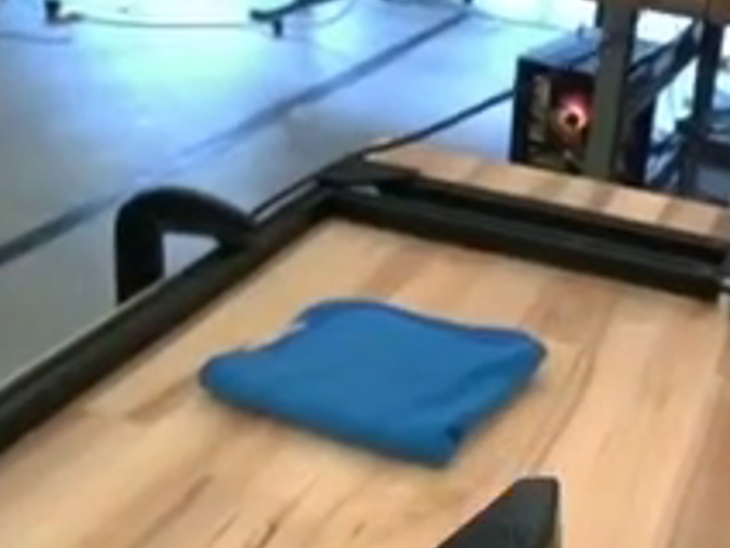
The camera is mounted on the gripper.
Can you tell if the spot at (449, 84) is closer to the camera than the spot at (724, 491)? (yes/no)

no

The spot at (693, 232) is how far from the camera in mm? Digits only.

830

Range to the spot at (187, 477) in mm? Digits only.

570

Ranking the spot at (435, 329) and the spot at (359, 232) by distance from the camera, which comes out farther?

spot at (359, 232)

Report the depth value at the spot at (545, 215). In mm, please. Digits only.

863

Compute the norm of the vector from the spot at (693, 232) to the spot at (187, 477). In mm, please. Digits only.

445

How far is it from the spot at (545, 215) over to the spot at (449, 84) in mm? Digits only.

3201

